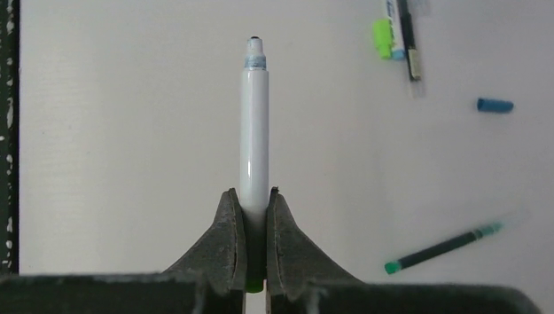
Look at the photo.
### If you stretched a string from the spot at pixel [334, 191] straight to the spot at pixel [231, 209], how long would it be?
0.223 m

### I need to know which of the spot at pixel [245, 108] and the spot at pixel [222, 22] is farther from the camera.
The spot at pixel [222, 22]

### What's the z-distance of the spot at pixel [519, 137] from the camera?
0.371 m

